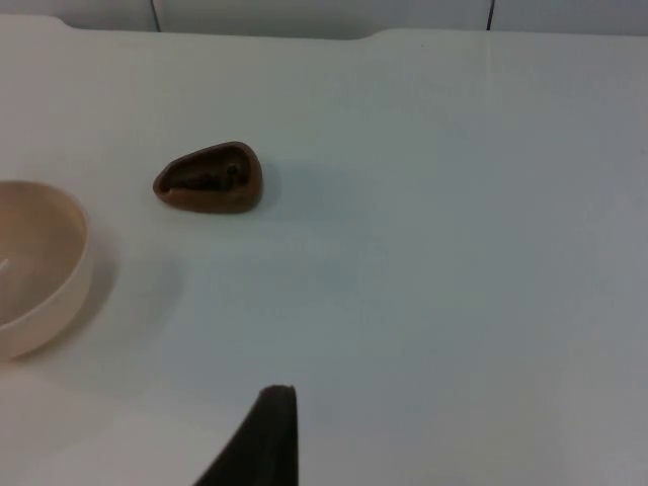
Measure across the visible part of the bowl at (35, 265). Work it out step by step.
Actual span ≈ 12.2 cm
Edges: (47, 184), (47, 342)
Span in pixels = 342 - 184 = 158 px
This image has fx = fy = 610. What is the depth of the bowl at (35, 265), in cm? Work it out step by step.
Depth = focal length × actual span / span in pixels = 610 × 12.2 / 158 = 47.1 cm
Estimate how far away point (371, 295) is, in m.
0.476
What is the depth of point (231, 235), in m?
0.522
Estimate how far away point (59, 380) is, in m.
0.438
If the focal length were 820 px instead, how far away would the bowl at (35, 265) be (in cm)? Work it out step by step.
Depth = focal length × actual span / span in pixels = 820 × 12.2 / 158 = 63.3 cm
